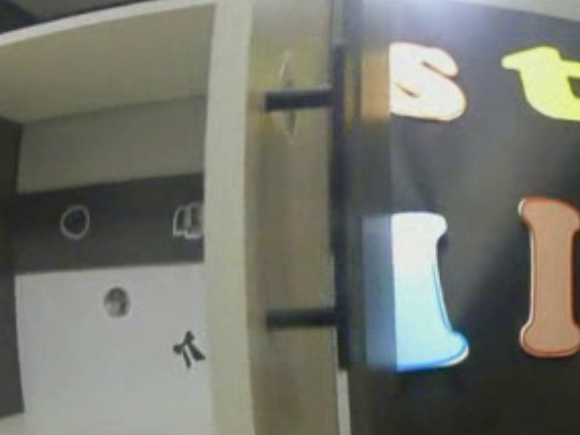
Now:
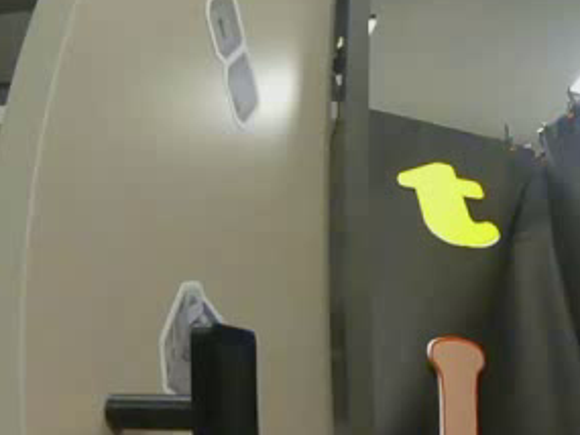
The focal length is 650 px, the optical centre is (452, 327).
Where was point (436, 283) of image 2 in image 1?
[540, 154]
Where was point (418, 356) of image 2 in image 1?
[511, 213]
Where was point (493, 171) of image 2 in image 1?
out of view
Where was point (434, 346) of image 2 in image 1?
[526, 204]
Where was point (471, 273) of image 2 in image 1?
[576, 144]
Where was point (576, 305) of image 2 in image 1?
out of view
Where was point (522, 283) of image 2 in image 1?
out of view
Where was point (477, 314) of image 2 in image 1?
out of view
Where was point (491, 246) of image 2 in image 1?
out of view
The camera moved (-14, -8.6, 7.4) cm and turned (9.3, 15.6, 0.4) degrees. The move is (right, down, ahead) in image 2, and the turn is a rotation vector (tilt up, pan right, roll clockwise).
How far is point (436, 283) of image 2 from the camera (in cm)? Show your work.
In image 1: (540, 154)
Lens distortion: too large to triangulate
Depth ≈ 112.9 cm
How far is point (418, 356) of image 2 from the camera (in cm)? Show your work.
In image 1: (511, 213)
Lens distortion: too large to triangulate
Depth ≈ 103.5 cm
